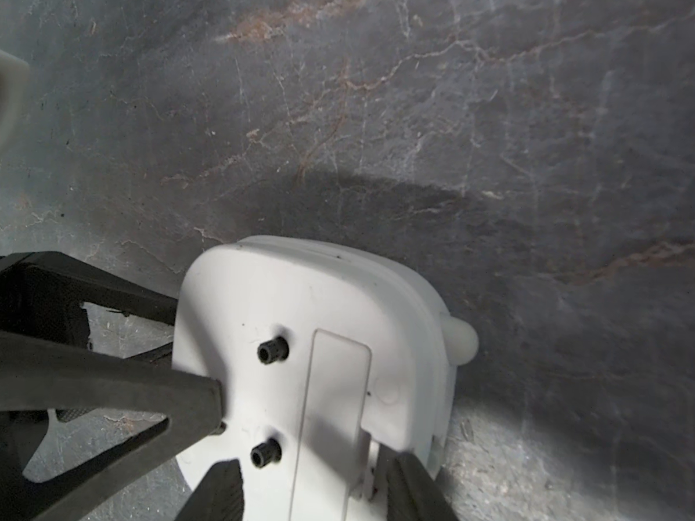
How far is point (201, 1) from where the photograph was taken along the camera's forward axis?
0.565 ft

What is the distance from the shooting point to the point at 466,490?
126 mm

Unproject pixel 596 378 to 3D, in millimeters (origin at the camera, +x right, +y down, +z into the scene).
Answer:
(65, 29, 108)

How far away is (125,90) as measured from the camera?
8.02 inches

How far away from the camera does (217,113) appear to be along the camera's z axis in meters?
0.171

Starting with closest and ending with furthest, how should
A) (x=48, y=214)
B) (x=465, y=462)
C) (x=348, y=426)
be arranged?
1. (x=348, y=426)
2. (x=465, y=462)
3. (x=48, y=214)

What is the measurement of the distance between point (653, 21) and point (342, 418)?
0.385 ft

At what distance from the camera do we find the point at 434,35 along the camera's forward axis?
0.408 ft

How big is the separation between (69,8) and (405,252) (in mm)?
258

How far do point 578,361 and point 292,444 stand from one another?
0.266 ft

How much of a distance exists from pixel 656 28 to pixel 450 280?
0.245ft

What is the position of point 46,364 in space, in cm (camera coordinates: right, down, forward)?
(-8.0, 2.6, 9.6)

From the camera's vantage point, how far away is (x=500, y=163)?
0.385ft

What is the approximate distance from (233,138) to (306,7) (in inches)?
2.20

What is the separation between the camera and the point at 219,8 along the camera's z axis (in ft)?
0.550

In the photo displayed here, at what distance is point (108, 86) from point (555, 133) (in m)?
0.224

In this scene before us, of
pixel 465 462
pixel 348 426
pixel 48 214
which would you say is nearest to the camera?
pixel 348 426

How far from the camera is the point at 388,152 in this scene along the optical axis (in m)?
0.133

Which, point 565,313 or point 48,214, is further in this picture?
point 48,214

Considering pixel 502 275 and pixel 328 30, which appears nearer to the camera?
pixel 502 275

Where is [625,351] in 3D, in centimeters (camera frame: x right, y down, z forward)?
(7.0, 2.2, 10.5)

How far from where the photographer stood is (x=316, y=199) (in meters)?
0.148

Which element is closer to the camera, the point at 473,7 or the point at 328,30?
the point at 473,7
